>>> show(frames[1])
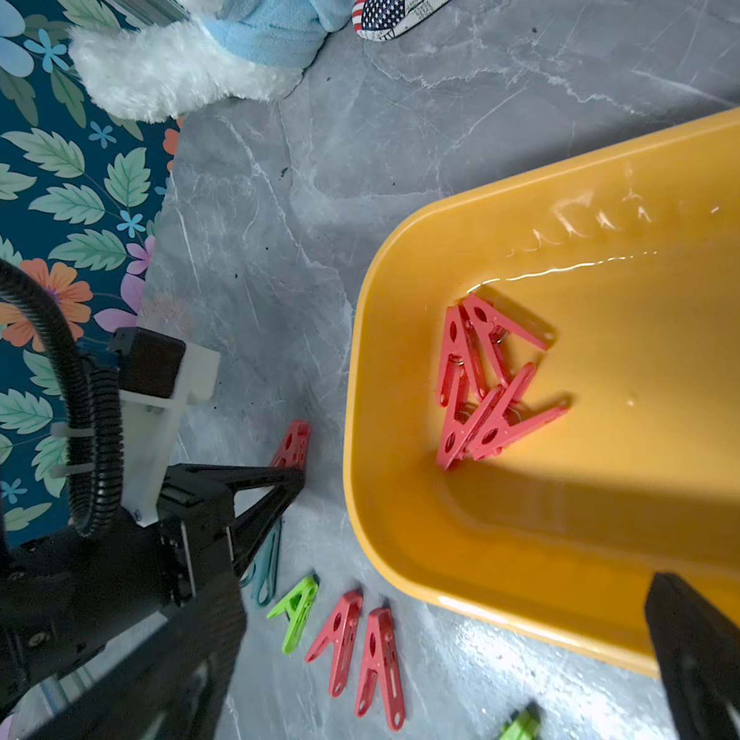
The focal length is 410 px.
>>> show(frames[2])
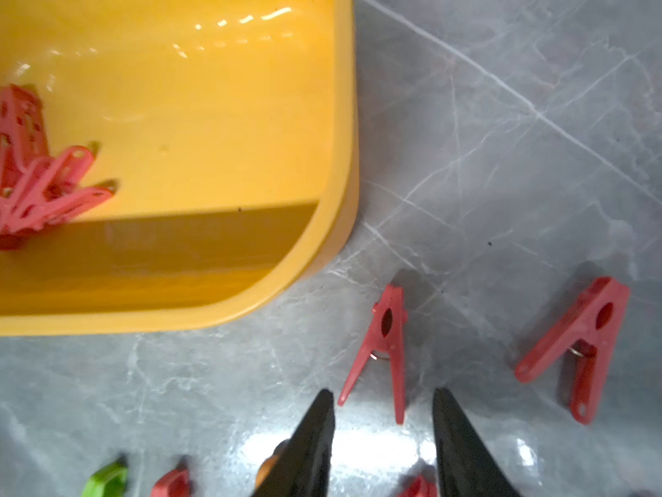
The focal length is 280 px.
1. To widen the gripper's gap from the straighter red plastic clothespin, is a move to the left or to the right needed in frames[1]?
Left.
